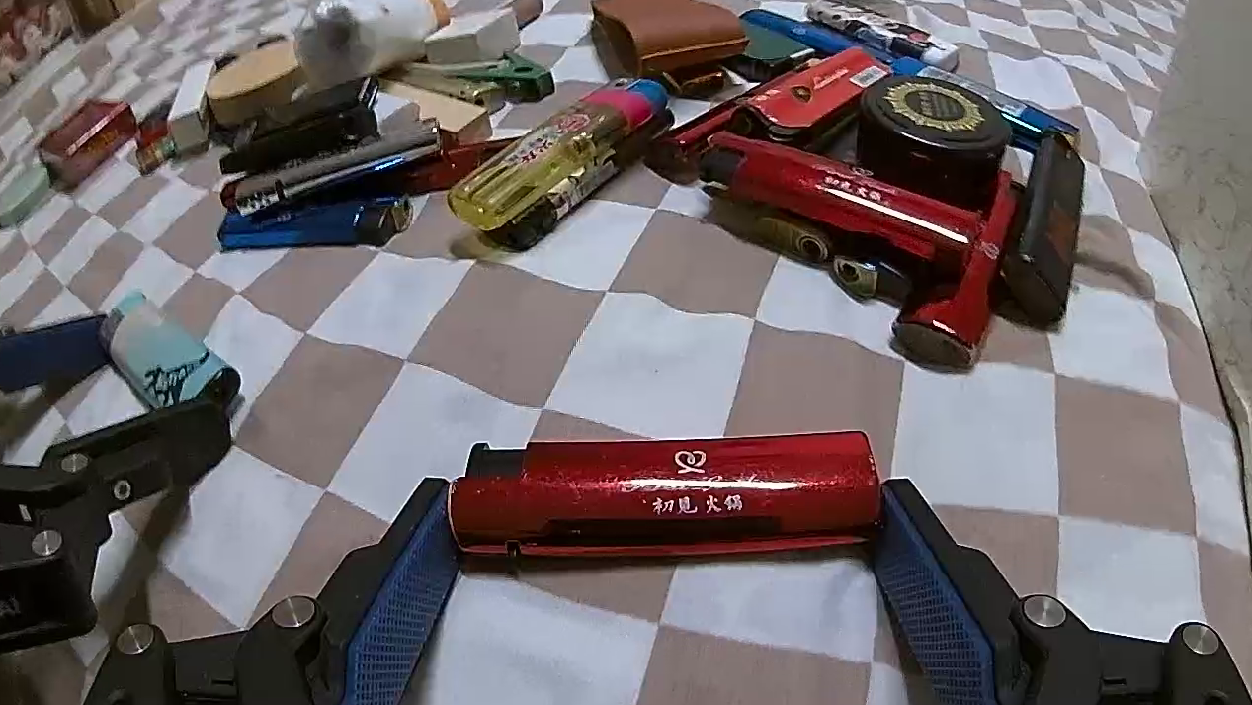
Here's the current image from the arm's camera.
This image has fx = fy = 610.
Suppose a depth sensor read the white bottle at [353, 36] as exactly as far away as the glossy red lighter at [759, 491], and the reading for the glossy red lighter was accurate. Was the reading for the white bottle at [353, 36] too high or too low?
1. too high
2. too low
2. too low
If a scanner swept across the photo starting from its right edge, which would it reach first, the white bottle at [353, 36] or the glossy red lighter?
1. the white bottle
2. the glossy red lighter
2. the glossy red lighter
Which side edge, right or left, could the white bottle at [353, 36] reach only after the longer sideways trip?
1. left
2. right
2. right
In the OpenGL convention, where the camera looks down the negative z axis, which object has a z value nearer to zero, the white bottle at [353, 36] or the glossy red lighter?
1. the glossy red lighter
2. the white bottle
1. the glossy red lighter
